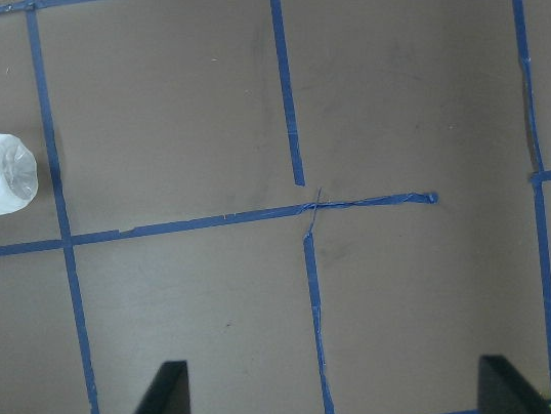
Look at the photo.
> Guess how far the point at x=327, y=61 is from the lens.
Relative to the camera, the point at x=327, y=61 sits at a depth of 18.4 inches.
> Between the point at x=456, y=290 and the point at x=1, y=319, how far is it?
As the crow flies, the point at x=1, y=319 to the point at x=456, y=290 is 18.5 inches.
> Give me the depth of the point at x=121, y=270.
The distance between the lens and the point at x=121, y=270 is 19.5 inches.
